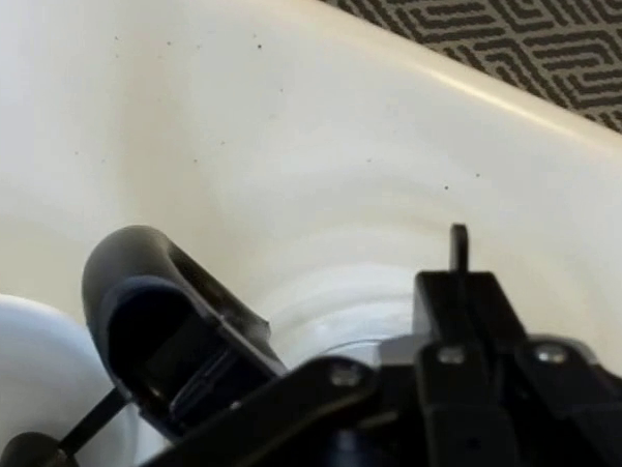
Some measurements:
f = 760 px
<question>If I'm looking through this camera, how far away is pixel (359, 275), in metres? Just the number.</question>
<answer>0.31</answer>
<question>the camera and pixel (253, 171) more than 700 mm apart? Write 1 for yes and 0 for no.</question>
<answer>0</answer>
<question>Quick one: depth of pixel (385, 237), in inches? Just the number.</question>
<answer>12</answer>
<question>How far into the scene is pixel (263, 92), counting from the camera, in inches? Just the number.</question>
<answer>12</answer>
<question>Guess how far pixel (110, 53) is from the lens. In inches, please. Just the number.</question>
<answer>12</answer>
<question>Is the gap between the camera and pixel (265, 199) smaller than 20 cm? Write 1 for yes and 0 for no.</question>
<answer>0</answer>
